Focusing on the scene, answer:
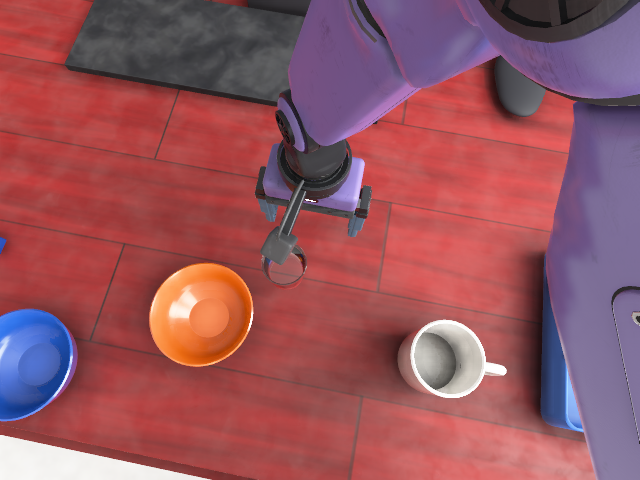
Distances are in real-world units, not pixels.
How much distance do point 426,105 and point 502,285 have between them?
1.027 ft

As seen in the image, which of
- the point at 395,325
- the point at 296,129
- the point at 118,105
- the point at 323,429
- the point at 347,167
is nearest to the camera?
the point at 296,129

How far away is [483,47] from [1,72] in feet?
2.772

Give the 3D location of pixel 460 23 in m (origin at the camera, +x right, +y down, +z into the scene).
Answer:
(0.036, -0.055, 0.107)

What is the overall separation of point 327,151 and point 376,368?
12.92 inches

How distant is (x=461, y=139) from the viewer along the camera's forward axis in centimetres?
67.3

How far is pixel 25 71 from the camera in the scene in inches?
27.43

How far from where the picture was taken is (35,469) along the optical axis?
1.167m

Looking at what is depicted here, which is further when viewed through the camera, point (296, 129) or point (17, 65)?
point (17, 65)

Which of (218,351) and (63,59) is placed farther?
(63,59)

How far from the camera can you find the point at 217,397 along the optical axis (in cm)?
54.5

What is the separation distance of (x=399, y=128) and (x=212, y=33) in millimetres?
355

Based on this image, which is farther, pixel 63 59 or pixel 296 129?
pixel 63 59

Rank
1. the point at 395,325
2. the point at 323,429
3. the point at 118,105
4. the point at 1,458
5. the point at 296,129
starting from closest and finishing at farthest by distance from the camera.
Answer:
the point at 296,129 → the point at 323,429 → the point at 395,325 → the point at 118,105 → the point at 1,458

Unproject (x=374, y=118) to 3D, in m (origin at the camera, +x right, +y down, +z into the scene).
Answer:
(0.031, -0.068, 0.235)

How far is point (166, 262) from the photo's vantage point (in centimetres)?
60.0

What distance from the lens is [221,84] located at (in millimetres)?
679

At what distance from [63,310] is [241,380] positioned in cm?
26.5

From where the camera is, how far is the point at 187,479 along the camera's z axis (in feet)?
3.829

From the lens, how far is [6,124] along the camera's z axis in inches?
26.16

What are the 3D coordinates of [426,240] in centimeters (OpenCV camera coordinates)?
(15.7, 0.1, 61.8)

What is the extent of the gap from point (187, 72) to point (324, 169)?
1.446 feet

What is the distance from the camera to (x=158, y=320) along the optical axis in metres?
0.537
